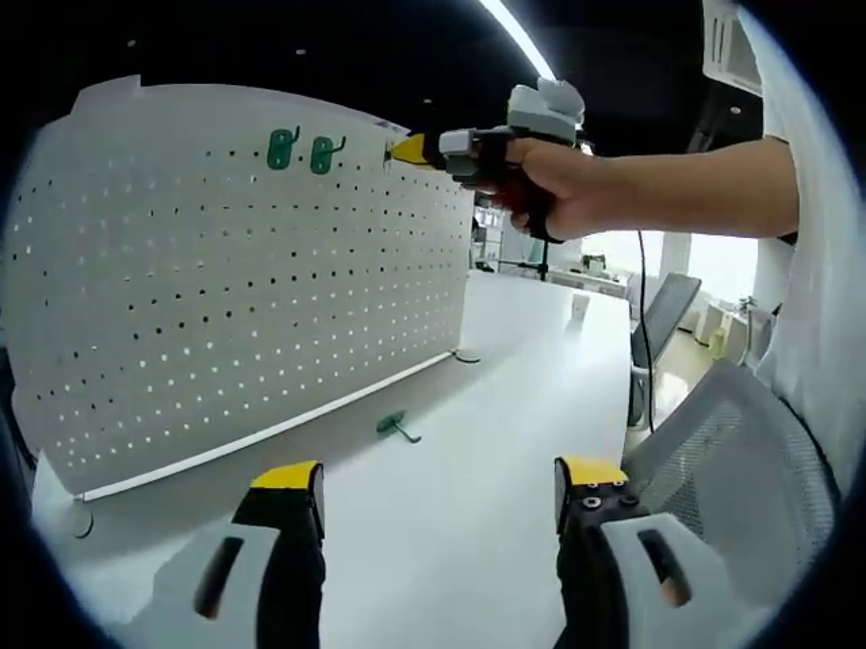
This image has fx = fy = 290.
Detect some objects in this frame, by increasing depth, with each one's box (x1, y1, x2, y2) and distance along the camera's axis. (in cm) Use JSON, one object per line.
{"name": "green hook", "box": [267, 126, 300, 170], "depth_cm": 20.9}
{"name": "green hook", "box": [310, 137, 346, 174], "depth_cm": 25.0}
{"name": "green hook", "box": [376, 411, 421, 443], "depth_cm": 33.5}
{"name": "gray mesh chair", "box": [628, 273, 701, 429], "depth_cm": 79.1}

